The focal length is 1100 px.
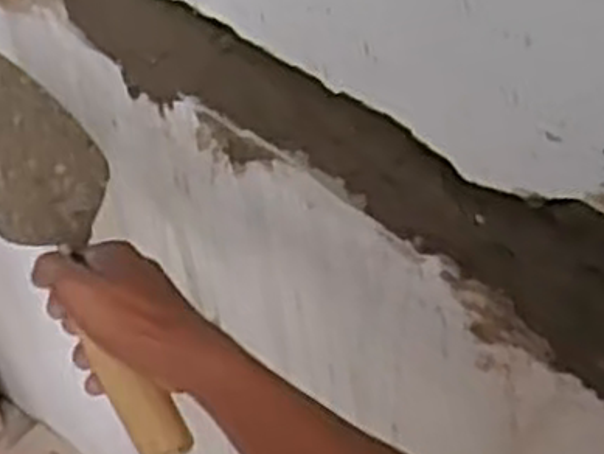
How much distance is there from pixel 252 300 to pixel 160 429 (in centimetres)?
21.5

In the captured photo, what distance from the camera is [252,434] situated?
1.804ft

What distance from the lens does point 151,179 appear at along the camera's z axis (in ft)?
2.624

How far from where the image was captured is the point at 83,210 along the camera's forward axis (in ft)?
2.325

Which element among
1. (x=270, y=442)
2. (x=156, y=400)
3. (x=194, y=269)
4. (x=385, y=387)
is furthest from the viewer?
(x=194, y=269)

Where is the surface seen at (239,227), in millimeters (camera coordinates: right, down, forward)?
(-43, 0, 755)

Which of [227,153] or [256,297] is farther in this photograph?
[256,297]

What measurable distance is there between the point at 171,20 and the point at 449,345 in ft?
0.828

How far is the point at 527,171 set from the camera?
503 mm

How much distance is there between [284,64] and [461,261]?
142 millimetres

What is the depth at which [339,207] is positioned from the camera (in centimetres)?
64.0

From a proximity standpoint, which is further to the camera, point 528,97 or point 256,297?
point 256,297

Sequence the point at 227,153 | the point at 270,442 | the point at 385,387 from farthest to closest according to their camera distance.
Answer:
the point at 385,387
the point at 227,153
the point at 270,442

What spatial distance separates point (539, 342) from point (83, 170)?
308 millimetres

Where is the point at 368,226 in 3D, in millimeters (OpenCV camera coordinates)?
(38, -1, 630)

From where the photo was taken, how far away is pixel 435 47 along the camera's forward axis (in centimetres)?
48.9

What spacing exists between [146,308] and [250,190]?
13.9 cm

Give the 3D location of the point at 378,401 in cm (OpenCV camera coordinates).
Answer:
(5.3, 12.3, 78.4)

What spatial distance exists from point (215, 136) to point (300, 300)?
5.52 inches

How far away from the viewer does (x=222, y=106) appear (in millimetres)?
662

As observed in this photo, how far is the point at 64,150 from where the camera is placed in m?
0.710

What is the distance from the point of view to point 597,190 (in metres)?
0.477

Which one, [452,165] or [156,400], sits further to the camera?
[156,400]
